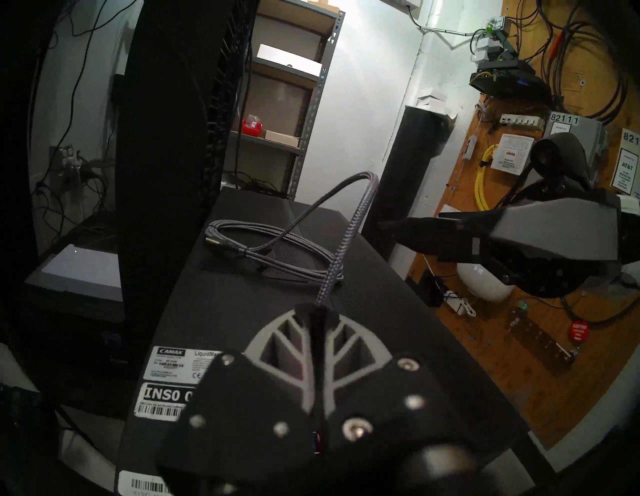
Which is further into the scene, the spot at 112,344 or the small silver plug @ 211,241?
The spot at 112,344.

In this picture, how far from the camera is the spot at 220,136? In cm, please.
53.0 cm.

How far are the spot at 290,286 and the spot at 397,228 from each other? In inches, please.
7.1 in.

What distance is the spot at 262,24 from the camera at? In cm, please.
122.3 cm.

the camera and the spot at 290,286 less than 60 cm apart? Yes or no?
Yes.

